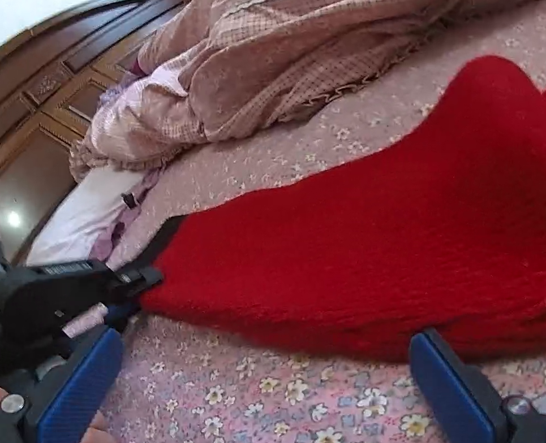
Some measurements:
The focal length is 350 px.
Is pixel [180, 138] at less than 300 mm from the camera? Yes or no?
no
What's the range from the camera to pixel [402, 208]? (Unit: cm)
14.8 cm
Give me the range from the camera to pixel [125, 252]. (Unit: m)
0.410 m
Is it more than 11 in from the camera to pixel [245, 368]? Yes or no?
no
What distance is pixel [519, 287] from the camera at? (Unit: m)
0.090 m
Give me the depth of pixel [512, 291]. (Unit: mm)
91 mm
